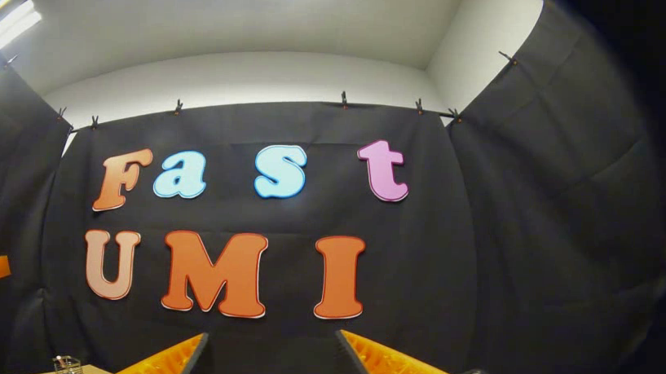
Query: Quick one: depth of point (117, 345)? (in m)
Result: 0.508 meters
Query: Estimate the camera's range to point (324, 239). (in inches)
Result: 29.8 inches
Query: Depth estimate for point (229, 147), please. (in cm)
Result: 84.7 centimeters
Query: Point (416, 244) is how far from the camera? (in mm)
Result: 805 millimeters
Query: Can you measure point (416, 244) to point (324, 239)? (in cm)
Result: 29.3 centimeters
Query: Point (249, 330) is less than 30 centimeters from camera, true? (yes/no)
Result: no
